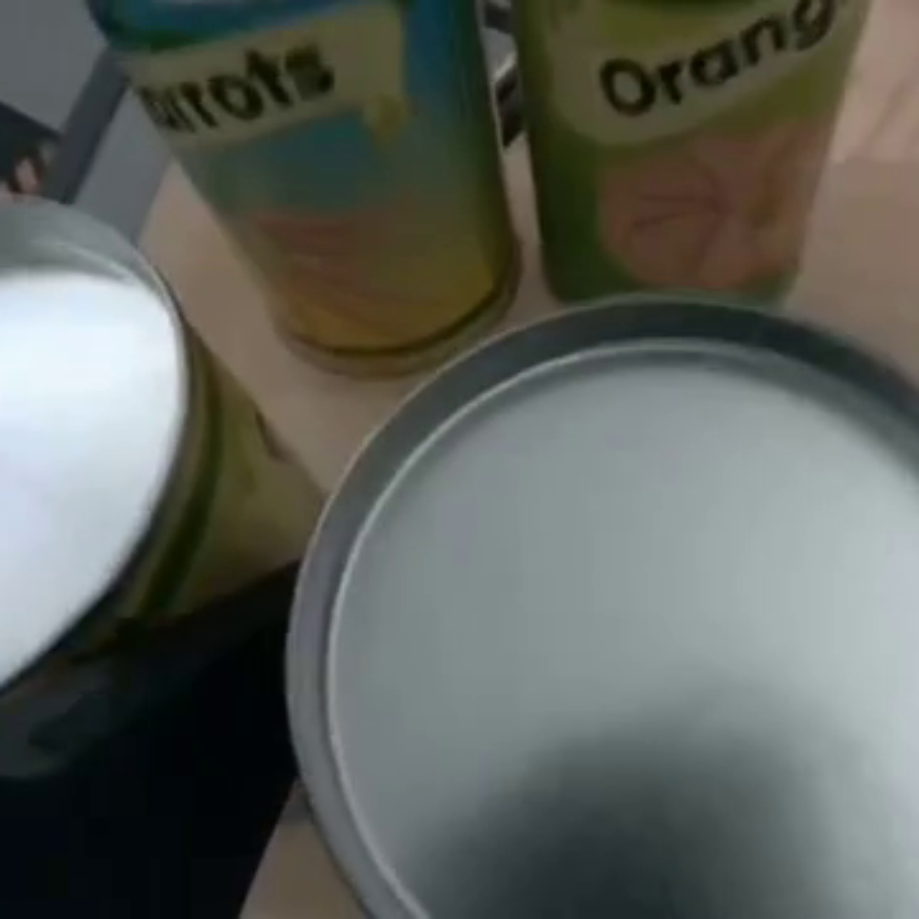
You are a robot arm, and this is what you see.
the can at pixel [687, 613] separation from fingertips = 3.1 cm
